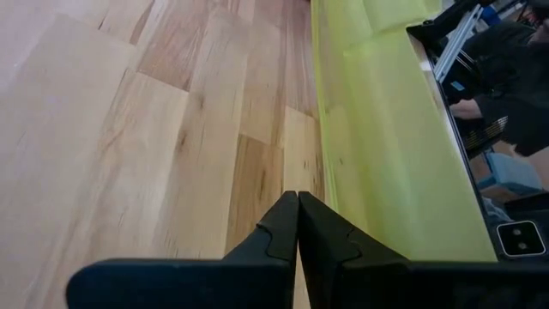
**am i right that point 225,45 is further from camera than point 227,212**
yes

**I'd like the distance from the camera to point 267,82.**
about 10 inches

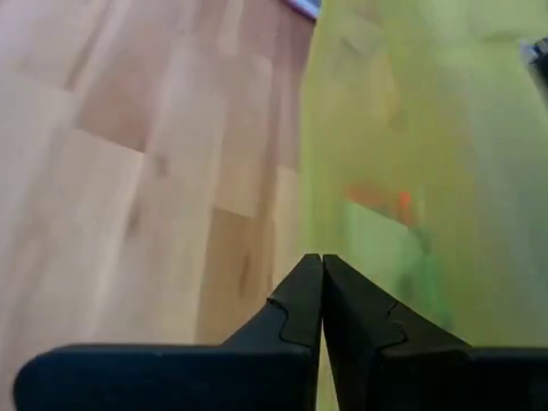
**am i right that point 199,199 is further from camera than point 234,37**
no

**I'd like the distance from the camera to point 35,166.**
about 7 inches

